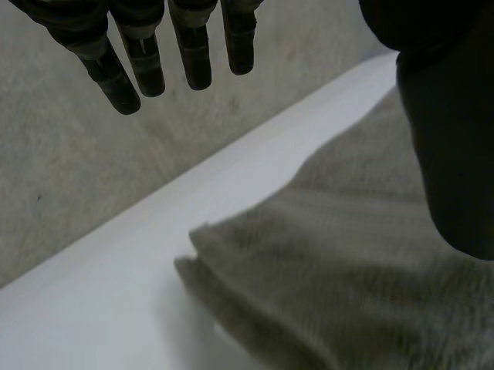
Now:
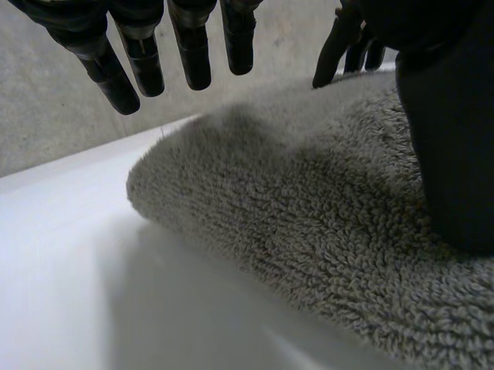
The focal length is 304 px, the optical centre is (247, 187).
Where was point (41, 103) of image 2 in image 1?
[92, 168]
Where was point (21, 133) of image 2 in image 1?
[80, 199]
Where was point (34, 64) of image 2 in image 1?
[80, 134]
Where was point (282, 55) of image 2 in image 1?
[297, 68]
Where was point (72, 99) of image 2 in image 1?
[117, 157]
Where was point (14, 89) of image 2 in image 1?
[68, 161]
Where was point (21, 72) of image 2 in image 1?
[72, 145]
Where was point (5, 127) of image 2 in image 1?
[67, 197]
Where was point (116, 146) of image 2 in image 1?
[166, 191]
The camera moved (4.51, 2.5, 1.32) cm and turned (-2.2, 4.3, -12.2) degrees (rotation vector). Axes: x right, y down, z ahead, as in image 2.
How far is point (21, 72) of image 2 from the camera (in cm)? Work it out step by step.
Same point in image 1: (72, 145)
Lens distortion: small
With the camera's turn undone = (72, 145) rotated by (2.2, -4.3, 12.2) degrees = (54, 90)
Disparity in x = 54 - 21 = 33 px
Pixels from centre = 54 - 247 = -193 px
Depth = (focal length · move right - pixels from centre · move ahead) / disparity = (304 · 4.51 - (-193) · 1.32) / 33 = (1371.04 - (-254.76)) / 33 = 1625.8 / 33 = 49.3 cm
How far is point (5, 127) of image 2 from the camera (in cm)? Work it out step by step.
Same point in image 1: (67, 197)
Lens distortion: small
With the camera's turn undone = (67, 197) rotated by (2.2, -4.3, 12.2) degrees = (38, 143)
Disparity in x = 38 - 5 = 33 px
Pixels from centre = 38 - 247 = -209 px
Depth = (focal length · move right - pixels from centre · move ahead) / disparity = (304 · 4.51 - (-209) · 1.32) / 33 = (1371.04 - (-275.88)) / 33 = 1646.92 / 33 = 49.9 cm
